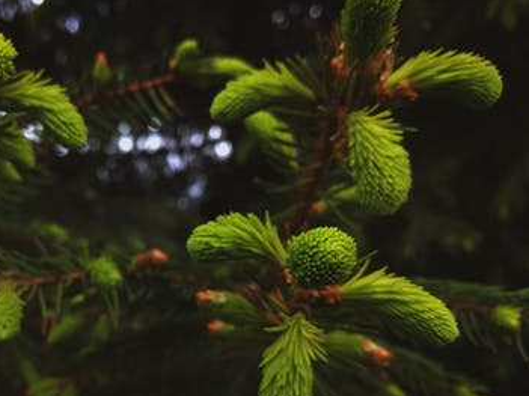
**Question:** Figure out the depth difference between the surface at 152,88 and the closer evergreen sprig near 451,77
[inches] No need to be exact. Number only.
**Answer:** 3

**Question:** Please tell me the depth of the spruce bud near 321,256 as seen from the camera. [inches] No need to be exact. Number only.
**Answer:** 11

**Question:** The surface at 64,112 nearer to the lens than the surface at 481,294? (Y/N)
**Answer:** Y.

